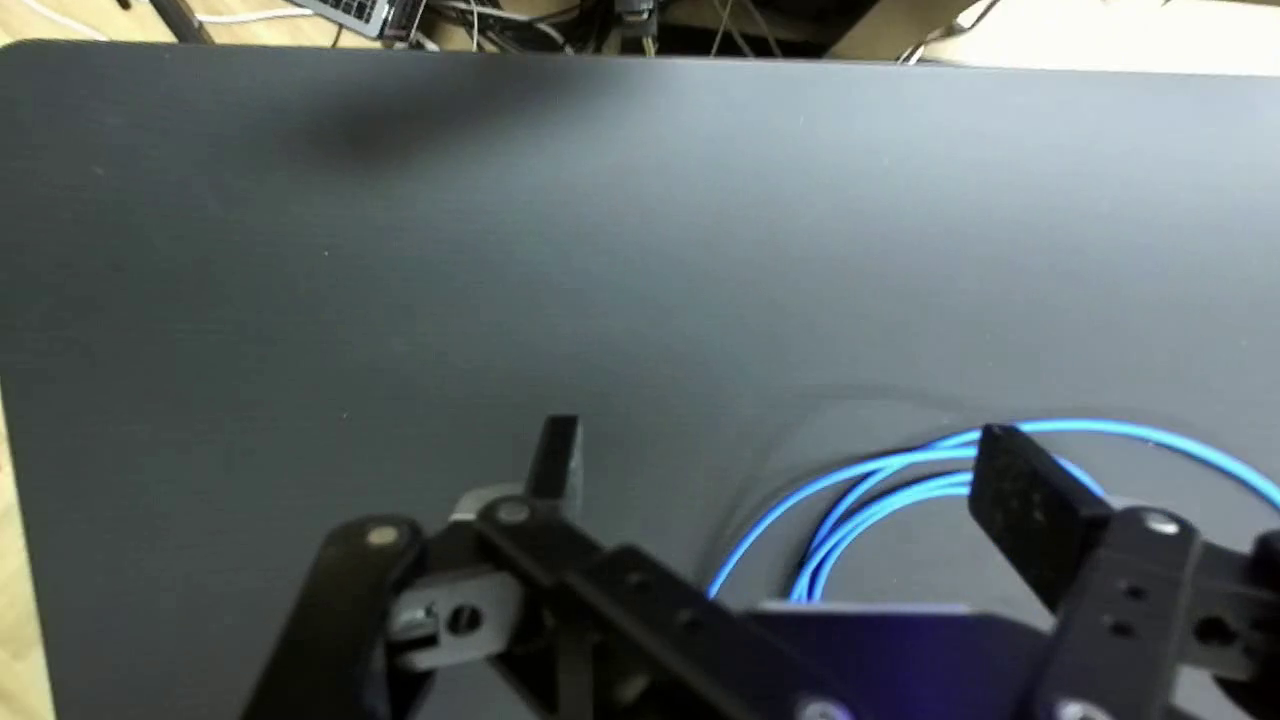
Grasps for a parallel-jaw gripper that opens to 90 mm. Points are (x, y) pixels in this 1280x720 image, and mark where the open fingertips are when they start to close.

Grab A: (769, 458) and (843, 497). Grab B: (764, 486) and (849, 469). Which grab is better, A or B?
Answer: A

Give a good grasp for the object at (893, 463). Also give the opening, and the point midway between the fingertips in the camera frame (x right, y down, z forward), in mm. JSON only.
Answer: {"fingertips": [[808, 451], [831, 489]], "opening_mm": 28, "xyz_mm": [105, 64, 439]}

